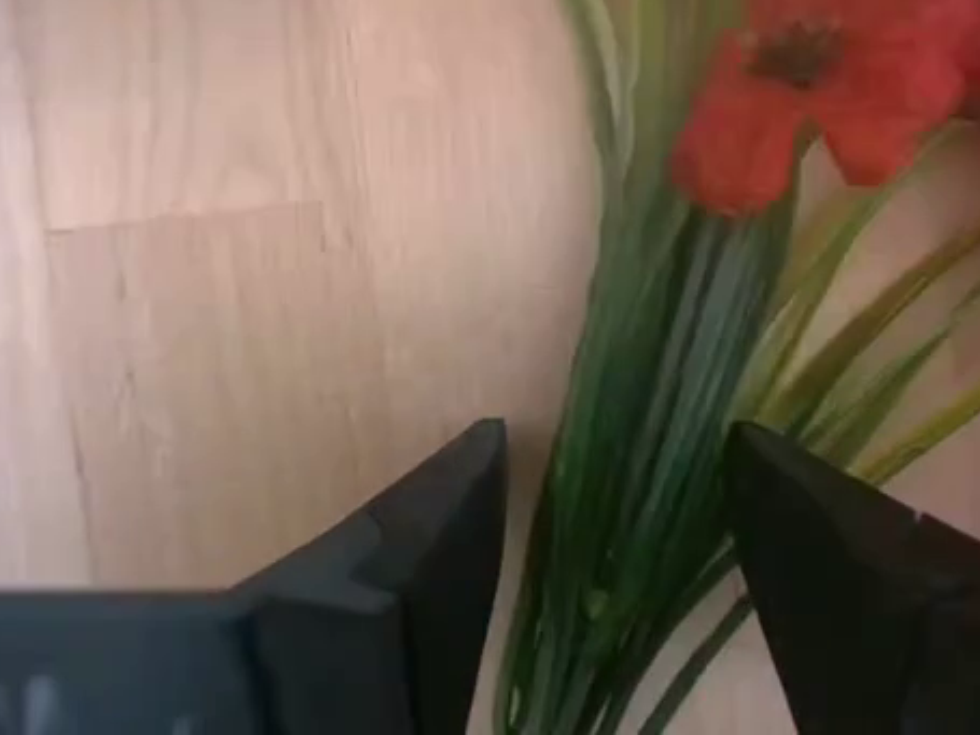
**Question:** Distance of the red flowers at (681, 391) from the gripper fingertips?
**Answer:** 1.5 cm

